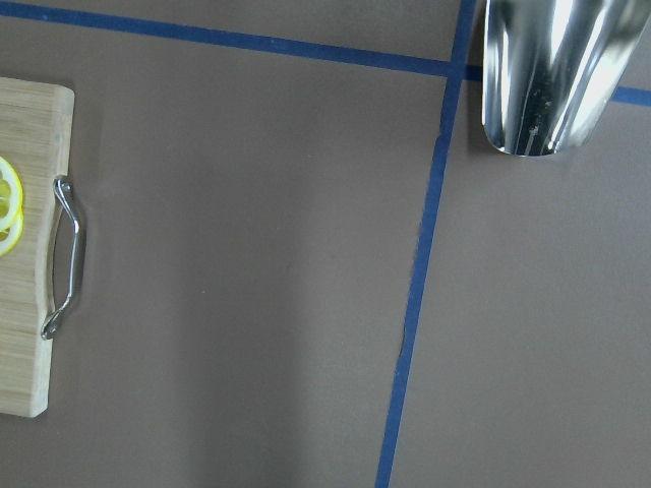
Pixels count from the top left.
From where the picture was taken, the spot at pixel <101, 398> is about 14.0 inches away.
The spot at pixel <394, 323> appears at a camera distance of 13.3 inches.
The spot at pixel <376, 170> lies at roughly 12.9 inches from the camera.
